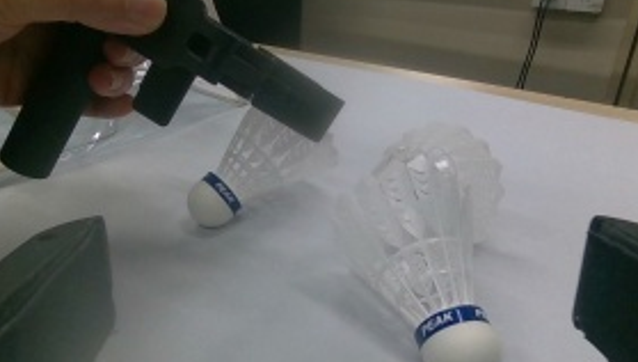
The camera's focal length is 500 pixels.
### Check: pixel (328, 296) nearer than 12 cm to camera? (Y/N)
N

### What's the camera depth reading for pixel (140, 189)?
about 29.9 cm

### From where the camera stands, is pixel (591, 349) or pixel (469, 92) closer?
pixel (591, 349)

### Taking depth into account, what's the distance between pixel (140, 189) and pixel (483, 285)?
about 20.2 cm

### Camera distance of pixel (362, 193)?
about 19.3 cm

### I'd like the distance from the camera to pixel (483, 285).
about 22.0 cm

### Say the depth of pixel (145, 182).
about 30.7 cm

